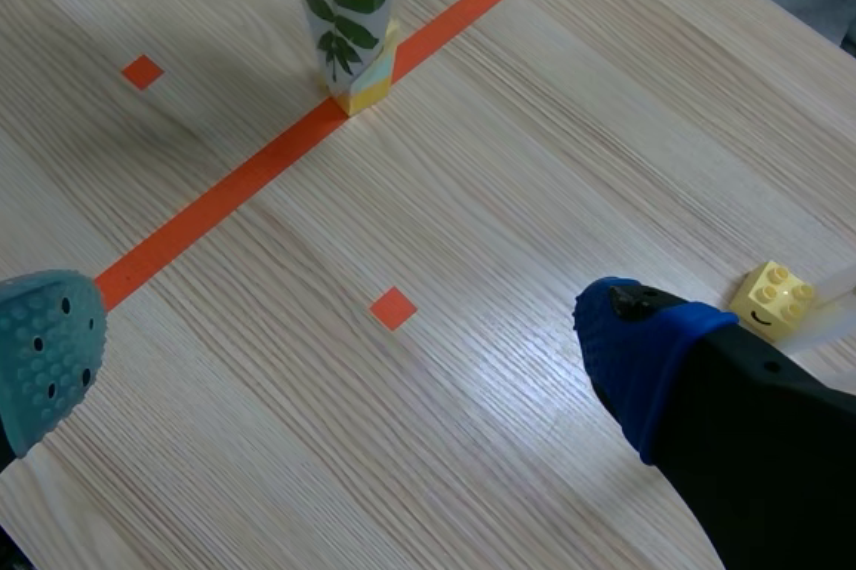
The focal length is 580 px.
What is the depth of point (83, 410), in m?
0.288
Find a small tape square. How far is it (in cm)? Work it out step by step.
Location: (393, 308)
Edge pixels: (380, 322), (406, 296)
Apparent size = sqrt((406 - 380)^2 + (322 - 296)^2) = 37 px
Actual size ≈ 2.1 cm
Distance = focal length * actual size / apparent size = 580 * 2.1 / 37 = 32.9 cm
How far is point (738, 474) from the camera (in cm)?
7.6
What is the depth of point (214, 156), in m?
0.348
